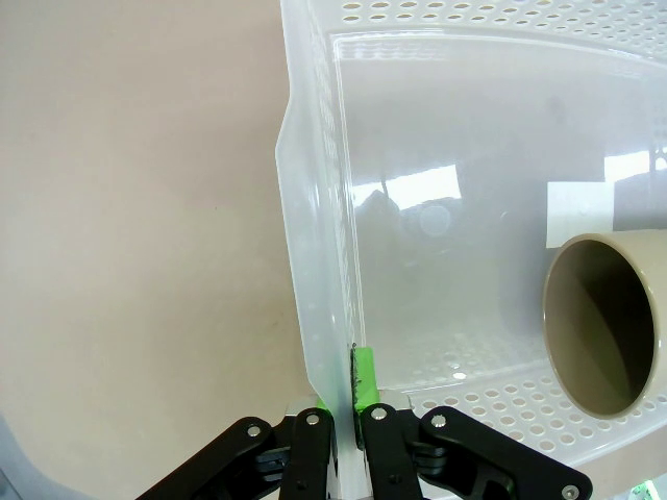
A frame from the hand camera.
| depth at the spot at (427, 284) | 208 millimeters. |
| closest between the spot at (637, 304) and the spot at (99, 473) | The spot at (637, 304). |
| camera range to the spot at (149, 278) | 228 millimeters. |
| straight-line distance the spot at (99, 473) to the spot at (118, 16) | 425 millimeters. |
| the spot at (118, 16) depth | 183 millimeters. |
